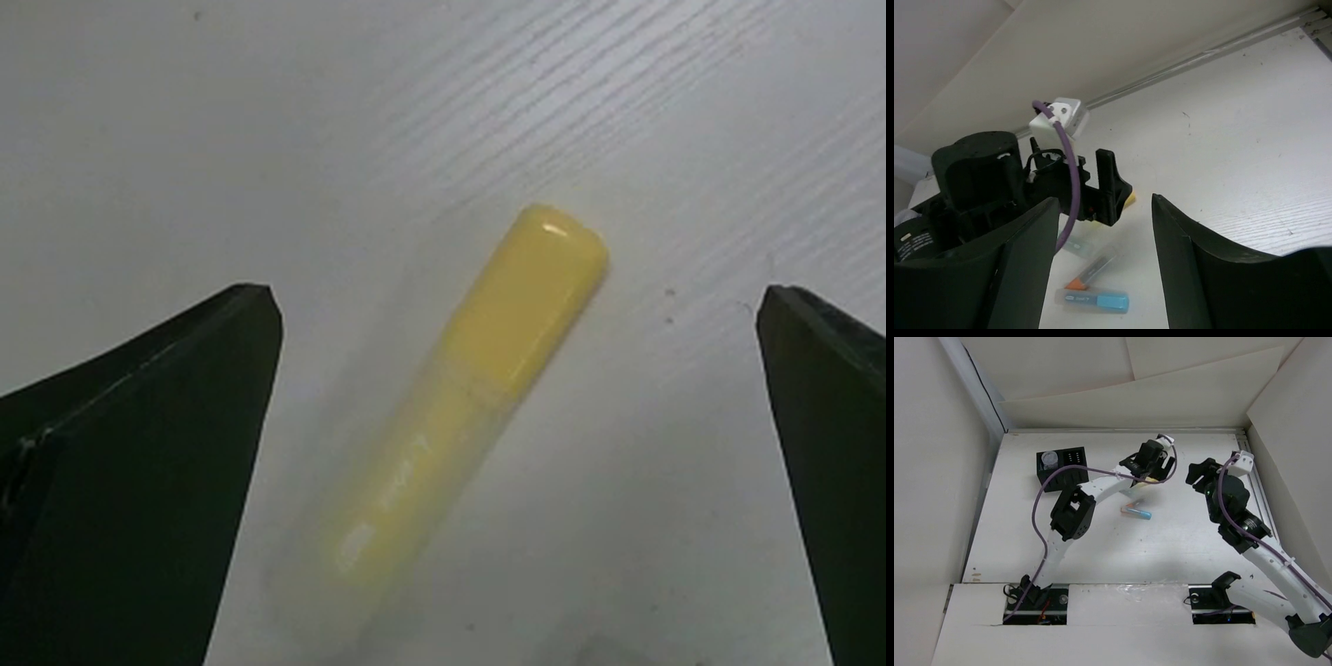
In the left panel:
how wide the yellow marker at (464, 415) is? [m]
The estimated width of the yellow marker at (464, 415) is 0.025 metres.
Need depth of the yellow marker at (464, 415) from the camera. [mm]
Looking through the camera, the yellow marker at (464, 415) is about 212 millimetres away.
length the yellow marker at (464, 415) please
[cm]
At full length, the yellow marker at (464, 415) measures close to 12.2 centimetres.
